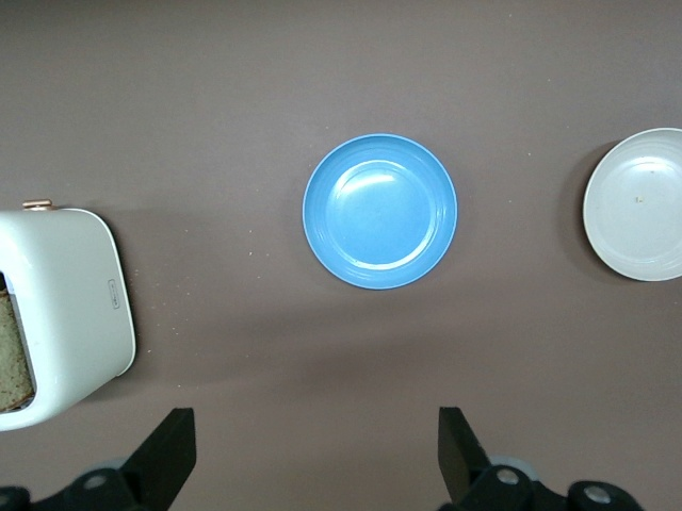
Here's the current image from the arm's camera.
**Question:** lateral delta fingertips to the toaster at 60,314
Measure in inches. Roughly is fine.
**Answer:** Around 11 inches to the left.

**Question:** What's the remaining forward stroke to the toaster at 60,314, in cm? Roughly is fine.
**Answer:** Close to 26 centimeters.

